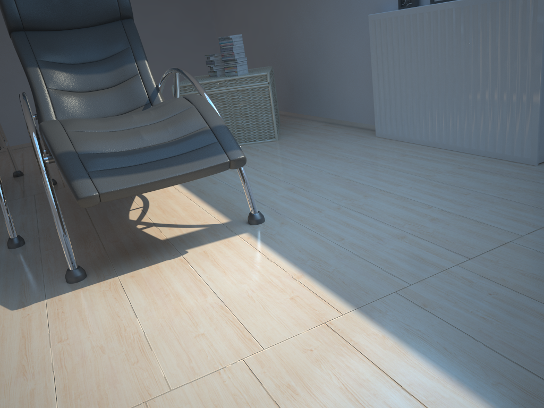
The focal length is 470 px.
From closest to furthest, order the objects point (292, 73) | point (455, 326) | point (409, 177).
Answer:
point (455, 326)
point (409, 177)
point (292, 73)

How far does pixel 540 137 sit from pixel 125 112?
2.19 m

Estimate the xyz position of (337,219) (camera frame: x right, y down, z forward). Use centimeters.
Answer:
(27, 6, 198)

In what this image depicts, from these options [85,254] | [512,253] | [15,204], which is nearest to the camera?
[512,253]

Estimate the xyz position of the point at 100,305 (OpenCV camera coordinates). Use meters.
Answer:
(-0.57, 0.34, 1.56)

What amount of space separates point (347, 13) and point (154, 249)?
237 cm

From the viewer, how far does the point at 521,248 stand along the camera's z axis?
1.53 metres

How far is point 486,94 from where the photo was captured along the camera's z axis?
94.5 inches

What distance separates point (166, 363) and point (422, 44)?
2281mm

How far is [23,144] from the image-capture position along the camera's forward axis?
5.01 m

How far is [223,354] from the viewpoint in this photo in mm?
1226

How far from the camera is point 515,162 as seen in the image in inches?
92.7

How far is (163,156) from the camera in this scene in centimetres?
178

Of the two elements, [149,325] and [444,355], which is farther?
[149,325]

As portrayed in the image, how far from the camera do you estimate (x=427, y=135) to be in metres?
2.84

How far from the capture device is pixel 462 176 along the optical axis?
227cm

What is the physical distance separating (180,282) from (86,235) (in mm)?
810

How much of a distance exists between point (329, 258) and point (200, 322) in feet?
1.70

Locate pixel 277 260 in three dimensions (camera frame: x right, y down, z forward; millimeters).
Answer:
(18, 202, 1698)

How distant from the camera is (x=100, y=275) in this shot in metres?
1.78

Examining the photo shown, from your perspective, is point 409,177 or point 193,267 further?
point 409,177

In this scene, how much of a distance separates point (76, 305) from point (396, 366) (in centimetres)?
106

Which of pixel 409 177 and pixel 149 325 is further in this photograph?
pixel 409 177
